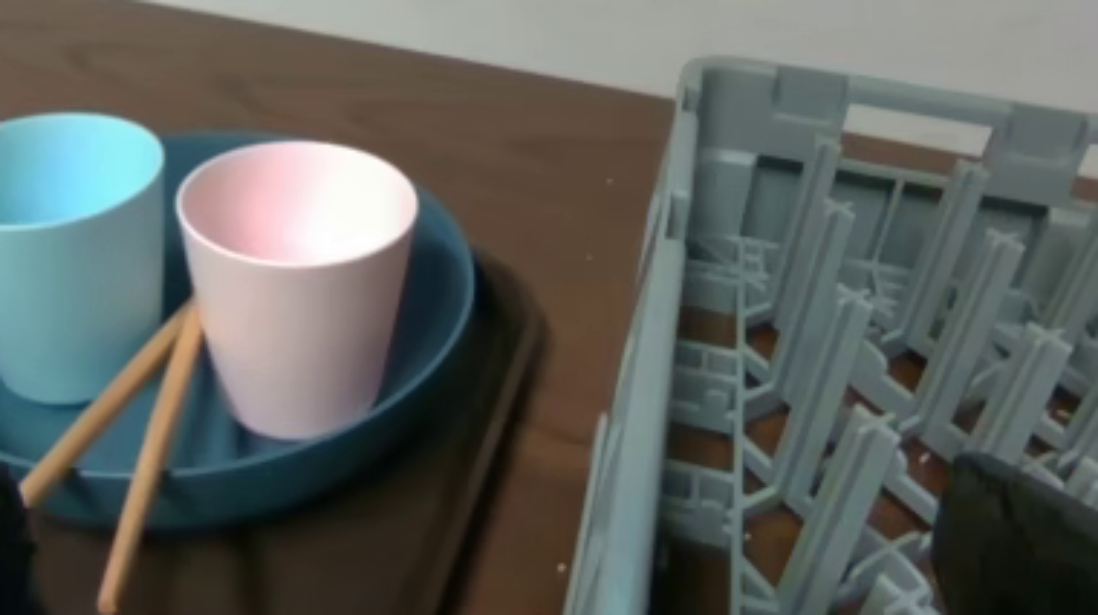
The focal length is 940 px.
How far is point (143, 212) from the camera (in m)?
0.298
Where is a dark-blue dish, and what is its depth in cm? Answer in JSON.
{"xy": [241, 474], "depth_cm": 26.6}
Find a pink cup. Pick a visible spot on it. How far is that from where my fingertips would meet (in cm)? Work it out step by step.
Where the fingertips would meet: at (457, 542), depth ≈ 9.5 cm
Pink cup: at (299, 206), depth ≈ 32.7 cm
Ahead = object depth − fingertip depth = 32.7 − 9.5 = 23.2 cm
Right of the fingertips ≈ -5.6 cm
Down from the fingertips ≈ -3.2 cm
Total distance = √(ahead² + right² + down²) = √(23.2² + (-5.6)² + (-3.2)²) = 24.1 cm
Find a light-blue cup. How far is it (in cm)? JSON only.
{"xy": [41, 192], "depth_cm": 33.2}
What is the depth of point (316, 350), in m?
0.285
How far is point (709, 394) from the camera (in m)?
0.345
